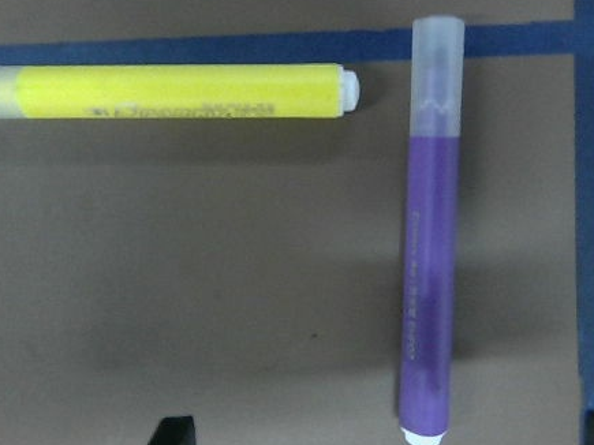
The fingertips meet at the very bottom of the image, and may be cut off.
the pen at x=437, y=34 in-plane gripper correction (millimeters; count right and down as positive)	[+17, -103]
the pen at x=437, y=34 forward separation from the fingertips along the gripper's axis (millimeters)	32
